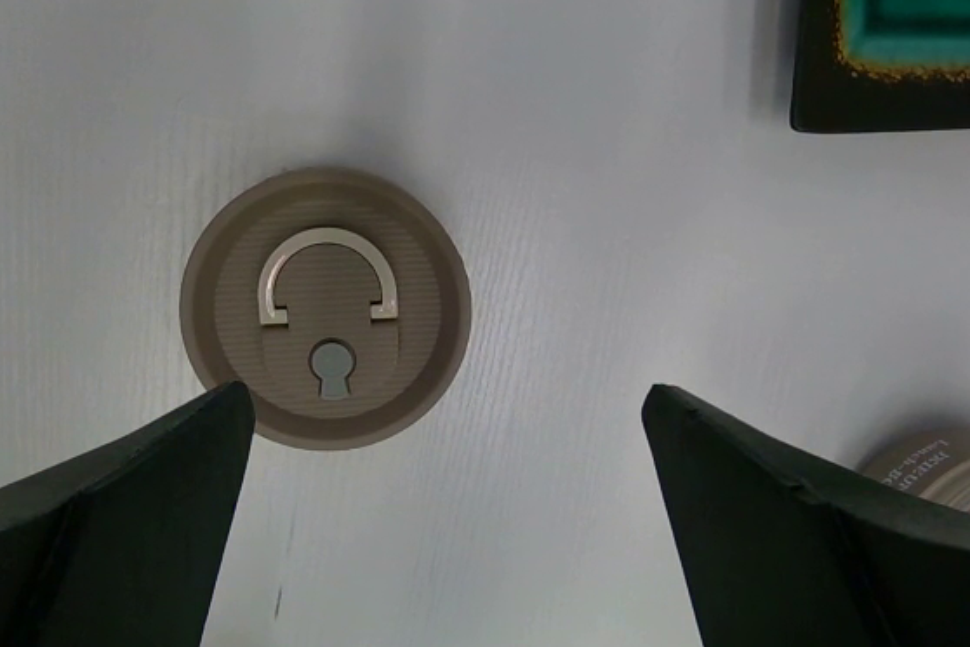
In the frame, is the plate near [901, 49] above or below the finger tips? The plate near [901, 49] appears above the finger tips in the frame.
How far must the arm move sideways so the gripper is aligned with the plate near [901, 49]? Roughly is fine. Something like 7 inches right.
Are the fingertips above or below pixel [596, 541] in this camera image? The fingertips appear above pixel [596, 541] in the camera image.
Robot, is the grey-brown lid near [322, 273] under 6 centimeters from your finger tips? no
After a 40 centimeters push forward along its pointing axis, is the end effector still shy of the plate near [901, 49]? no
